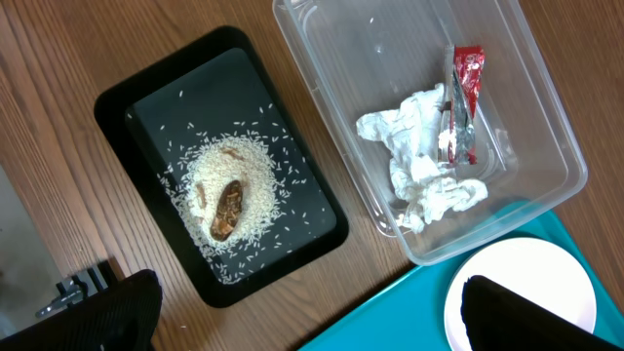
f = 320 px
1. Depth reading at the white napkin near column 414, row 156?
337 mm
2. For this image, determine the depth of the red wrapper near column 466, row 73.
335 mm
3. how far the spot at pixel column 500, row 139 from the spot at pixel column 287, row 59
274 mm
